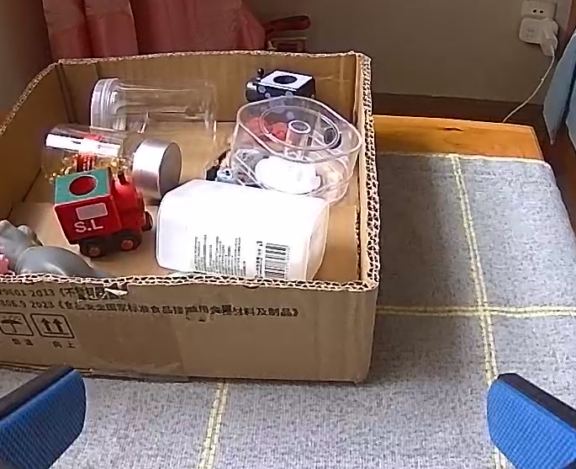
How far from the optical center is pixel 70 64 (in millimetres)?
471

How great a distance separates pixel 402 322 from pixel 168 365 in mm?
137

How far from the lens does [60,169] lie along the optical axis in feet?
1.387

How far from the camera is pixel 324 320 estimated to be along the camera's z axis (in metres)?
0.291

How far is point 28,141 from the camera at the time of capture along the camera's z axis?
43.5 centimetres

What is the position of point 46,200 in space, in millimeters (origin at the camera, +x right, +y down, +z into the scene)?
(-172, -24, 425)

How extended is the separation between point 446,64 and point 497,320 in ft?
3.913

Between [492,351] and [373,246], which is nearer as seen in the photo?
[373,246]

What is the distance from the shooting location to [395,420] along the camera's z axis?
31.3 centimetres

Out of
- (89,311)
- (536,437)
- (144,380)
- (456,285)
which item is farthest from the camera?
(456,285)

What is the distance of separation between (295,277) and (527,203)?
0.213 m

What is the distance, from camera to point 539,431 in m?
0.106

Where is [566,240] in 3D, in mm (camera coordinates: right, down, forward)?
(195, 4, 410)

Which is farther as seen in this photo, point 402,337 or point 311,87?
point 311,87

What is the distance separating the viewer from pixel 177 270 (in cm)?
33.8

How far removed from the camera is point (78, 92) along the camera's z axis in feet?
1.601

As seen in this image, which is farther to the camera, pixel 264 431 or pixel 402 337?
pixel 402 337

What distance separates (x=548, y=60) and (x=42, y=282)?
138.0 centimetres

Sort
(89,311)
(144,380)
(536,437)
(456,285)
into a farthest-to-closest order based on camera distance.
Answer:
1. (456,285)
2. (144,380)
3. (89,311)
4. (536,437)

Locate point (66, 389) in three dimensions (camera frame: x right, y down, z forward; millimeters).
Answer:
(-44, 31, 118)

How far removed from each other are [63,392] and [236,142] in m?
0.301

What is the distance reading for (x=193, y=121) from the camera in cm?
50.1

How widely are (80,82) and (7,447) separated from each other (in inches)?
17.23
